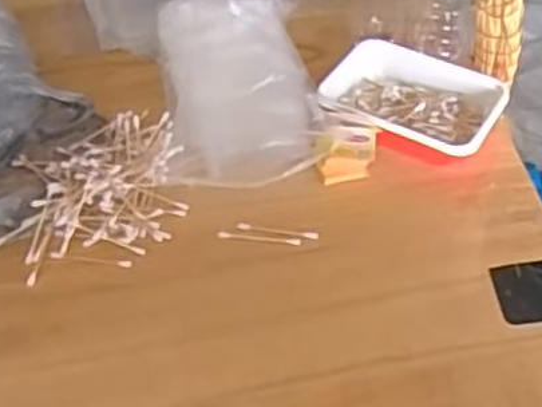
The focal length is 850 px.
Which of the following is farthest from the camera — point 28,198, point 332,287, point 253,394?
point 28,198

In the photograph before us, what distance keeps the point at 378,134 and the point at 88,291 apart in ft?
0.999

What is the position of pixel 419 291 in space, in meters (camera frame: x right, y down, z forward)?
(0.126, 0.074, 0.720)

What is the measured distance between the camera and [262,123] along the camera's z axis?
830 mm

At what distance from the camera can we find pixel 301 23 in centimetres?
101.3

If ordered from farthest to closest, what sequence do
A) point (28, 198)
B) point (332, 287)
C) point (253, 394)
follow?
point (28, 198) → point (332, 287) → point (253, 394)

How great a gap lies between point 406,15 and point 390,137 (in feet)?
0.607

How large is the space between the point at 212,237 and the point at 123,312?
0.103 metres

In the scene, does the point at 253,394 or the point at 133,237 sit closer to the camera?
the point at 253,394

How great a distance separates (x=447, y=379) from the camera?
652 mm

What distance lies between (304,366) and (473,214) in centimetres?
21.5

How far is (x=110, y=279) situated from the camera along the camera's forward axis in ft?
2.475

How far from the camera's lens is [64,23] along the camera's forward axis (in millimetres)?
1085

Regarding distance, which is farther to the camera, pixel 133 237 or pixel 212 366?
pixel 133 237

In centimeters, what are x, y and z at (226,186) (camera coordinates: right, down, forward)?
(-4.0, -1.6, 81.4)

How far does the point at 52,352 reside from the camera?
70.5cm

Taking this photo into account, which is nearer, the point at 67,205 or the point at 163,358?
the point at 163,358

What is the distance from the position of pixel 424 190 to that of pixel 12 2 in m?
0.608

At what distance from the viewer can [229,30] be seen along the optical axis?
0.925 meters

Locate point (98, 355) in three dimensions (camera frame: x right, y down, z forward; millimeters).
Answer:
(-132, 117, 700)

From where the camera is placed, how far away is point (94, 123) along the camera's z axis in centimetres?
91.1

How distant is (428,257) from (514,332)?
0.106m

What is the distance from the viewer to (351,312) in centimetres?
71.2
